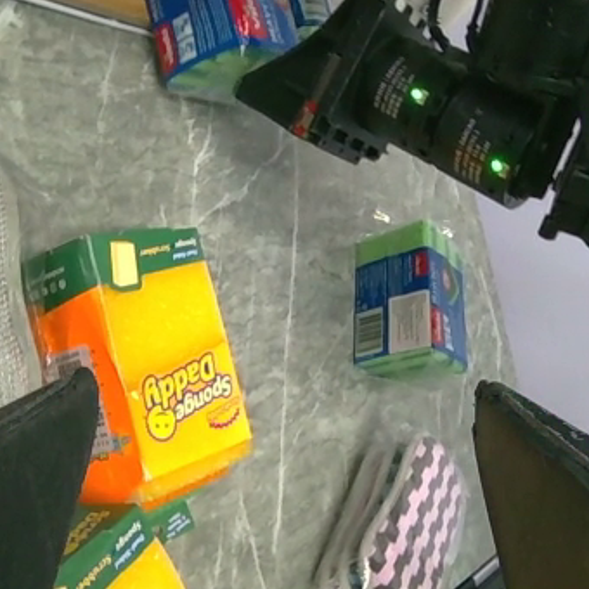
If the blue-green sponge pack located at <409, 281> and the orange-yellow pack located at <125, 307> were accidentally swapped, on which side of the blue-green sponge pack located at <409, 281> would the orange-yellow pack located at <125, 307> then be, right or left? Right
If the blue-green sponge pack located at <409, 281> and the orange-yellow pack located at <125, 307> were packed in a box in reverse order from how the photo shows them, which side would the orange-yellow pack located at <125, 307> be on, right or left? Right
